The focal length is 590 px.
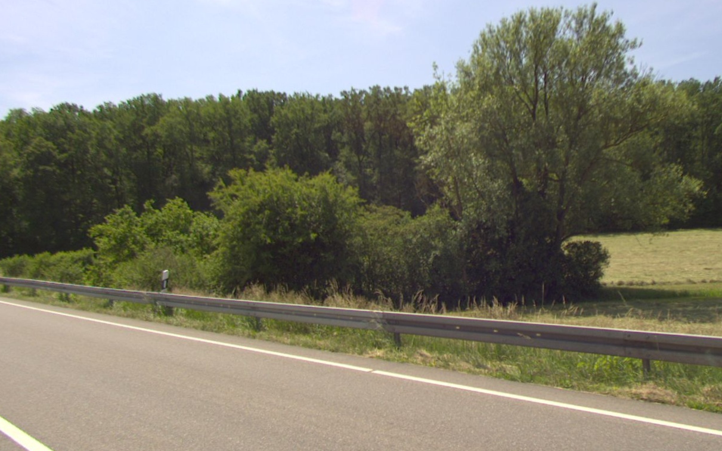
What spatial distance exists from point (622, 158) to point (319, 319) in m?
24.3

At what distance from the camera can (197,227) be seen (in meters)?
41.3

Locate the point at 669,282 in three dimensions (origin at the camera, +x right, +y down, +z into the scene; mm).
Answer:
(17787, 3155, 32458)

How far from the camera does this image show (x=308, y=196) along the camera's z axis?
25.9 metres

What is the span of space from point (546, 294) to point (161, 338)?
844 inches

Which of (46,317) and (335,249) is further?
(335,249)

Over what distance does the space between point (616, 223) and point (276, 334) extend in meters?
21.8

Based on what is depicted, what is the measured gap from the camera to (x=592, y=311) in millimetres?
24173

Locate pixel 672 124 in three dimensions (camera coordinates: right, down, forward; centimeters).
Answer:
(1364, -433, 2493)

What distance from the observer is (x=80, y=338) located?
12.4 meters

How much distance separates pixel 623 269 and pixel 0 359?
45.1 meters

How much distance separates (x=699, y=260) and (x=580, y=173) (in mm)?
30707

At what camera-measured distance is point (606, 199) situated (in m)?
32.6

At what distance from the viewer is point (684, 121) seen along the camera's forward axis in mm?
24433

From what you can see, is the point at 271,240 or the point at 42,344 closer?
the point at 42,344

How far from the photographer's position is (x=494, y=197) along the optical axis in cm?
2692

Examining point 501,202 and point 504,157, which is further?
point 504,157

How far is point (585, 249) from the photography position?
2918 cm

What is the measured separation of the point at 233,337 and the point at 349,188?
19.2 meters

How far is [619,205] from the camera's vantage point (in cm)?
2795

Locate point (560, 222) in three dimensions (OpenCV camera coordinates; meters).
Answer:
(9.83, -0.17, 28.41)

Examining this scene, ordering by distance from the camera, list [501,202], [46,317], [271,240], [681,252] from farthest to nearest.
[681,252], [501,202], [271,240], [46,317]

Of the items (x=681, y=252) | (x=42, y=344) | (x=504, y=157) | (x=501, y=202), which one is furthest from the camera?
(x=681, y=252)
